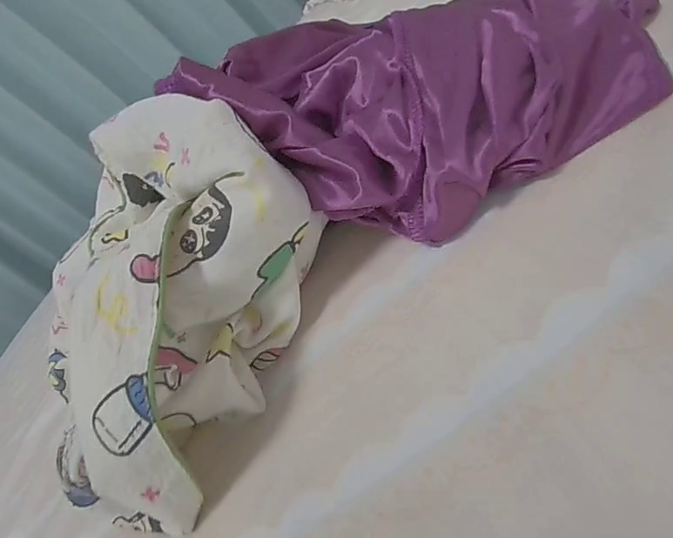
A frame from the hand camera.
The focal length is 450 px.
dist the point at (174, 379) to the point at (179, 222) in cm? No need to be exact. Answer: Close to 7 centimeters.
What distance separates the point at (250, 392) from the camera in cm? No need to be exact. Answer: It's roughly 20 centimeters from the lens.
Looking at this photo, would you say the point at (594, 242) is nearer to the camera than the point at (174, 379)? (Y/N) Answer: Y
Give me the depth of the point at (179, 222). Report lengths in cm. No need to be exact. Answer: 20 centimeters or so.
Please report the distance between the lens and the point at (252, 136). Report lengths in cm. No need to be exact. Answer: It's 19 centimeters away.
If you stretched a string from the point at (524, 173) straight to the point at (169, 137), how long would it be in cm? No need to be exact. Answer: Best guess: 15 centimeters.
